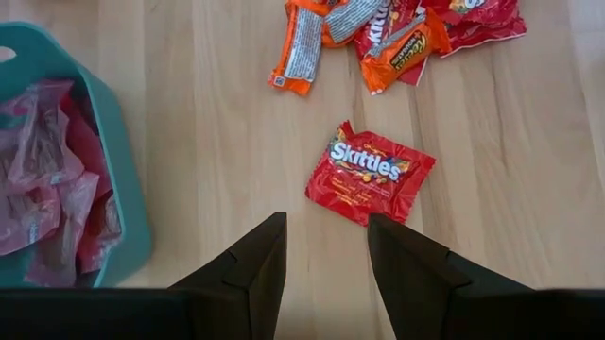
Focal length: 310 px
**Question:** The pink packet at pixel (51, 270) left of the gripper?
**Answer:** Yes.

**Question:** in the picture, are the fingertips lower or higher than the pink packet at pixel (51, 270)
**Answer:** Higher.

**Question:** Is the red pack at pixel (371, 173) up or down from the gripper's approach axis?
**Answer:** Down.

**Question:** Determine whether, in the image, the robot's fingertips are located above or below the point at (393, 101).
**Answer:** Below.

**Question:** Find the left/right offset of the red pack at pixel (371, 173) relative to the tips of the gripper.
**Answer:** Right: 4.2 cm.

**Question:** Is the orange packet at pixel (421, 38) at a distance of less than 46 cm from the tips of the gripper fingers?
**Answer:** Yes.

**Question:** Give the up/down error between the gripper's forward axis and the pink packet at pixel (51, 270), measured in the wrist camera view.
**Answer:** Down: 11.1 cm.

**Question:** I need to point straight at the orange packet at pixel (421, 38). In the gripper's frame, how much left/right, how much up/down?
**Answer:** Right: 8.1 cm, up: 7.3 cm.

